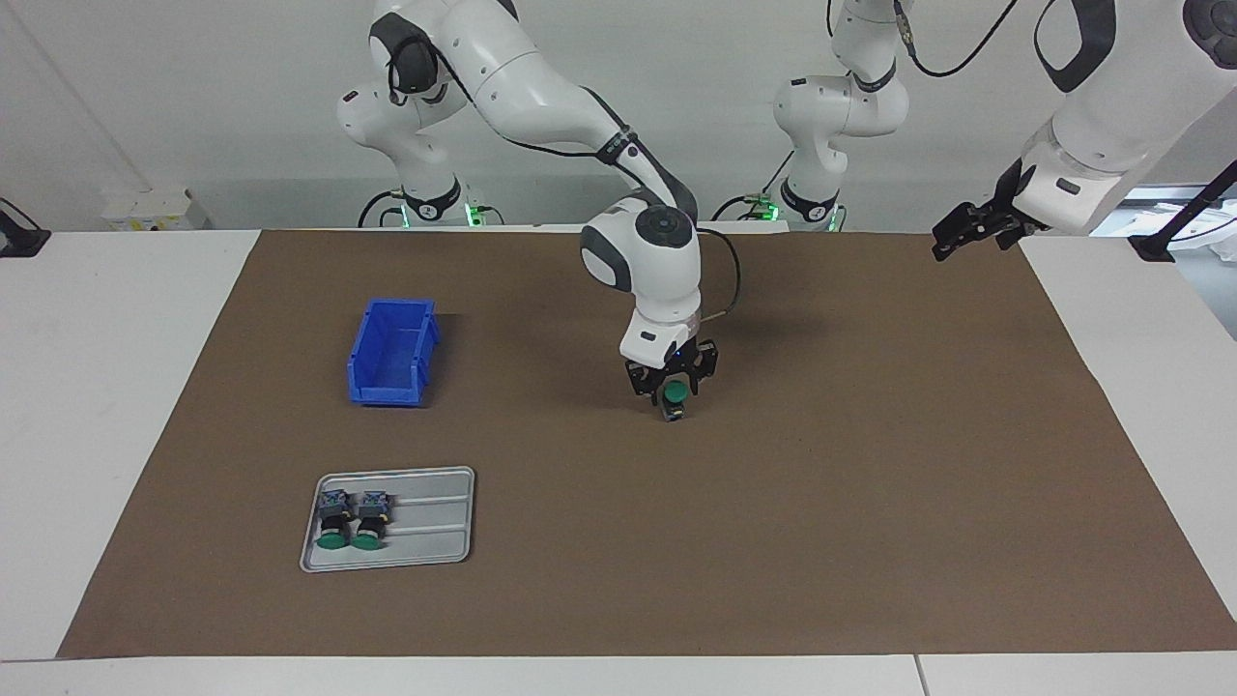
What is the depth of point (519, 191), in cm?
193.6
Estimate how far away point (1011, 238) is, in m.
0.758
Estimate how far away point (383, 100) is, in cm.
105.0
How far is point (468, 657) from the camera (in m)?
0.776
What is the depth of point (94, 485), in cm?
90.0
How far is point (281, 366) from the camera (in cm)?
103.4
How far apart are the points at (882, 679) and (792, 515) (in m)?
0.231
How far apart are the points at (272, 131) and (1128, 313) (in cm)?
213.6
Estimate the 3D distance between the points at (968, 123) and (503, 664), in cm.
190.4
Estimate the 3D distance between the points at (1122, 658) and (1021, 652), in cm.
13.5
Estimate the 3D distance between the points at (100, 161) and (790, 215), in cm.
197.6
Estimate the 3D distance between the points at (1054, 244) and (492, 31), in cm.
120.5
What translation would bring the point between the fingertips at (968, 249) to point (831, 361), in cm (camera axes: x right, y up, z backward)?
-7.8, -15.1, -28.2
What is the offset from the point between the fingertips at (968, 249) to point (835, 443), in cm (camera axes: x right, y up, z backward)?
-10.4, -28.3, -19.1
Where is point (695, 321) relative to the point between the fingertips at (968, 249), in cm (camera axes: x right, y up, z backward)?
-35.3, -9.2, -2.8
